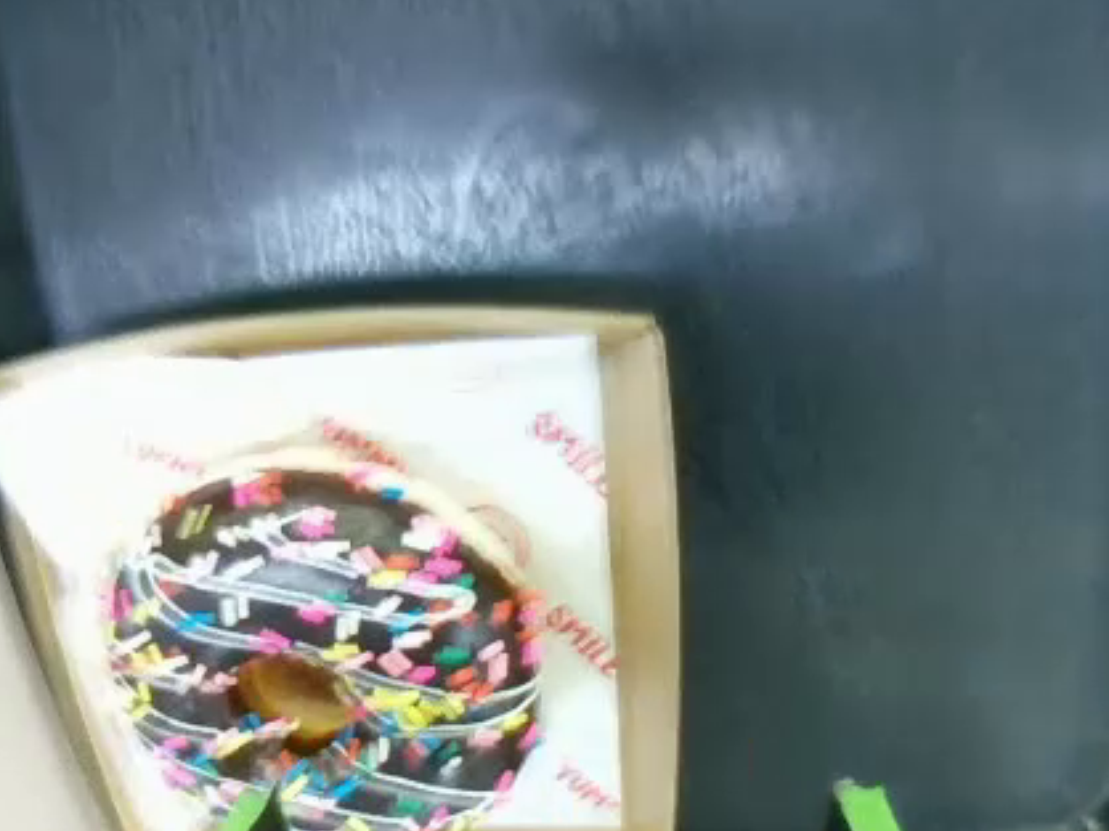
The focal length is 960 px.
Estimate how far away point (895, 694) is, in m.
0.218
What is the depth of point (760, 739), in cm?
22.6
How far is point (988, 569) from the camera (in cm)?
20.3
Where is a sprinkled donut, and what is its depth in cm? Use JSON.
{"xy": [327, 643], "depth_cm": 17.8}
